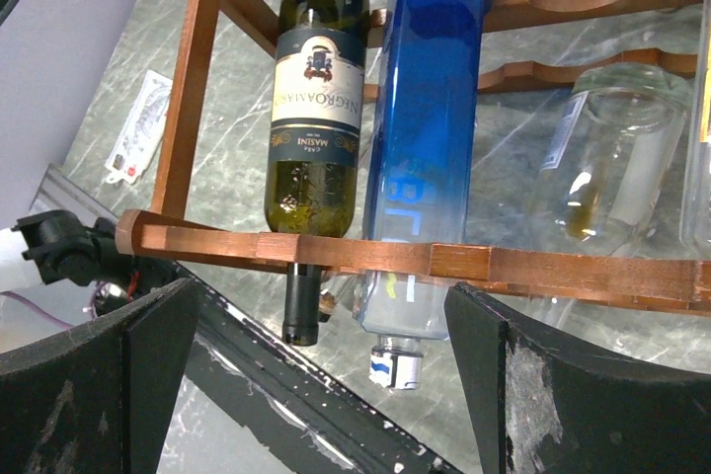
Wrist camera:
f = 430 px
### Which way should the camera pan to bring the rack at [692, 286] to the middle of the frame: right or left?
right

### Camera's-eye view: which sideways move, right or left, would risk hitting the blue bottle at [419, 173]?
right

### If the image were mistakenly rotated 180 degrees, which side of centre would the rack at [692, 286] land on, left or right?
left

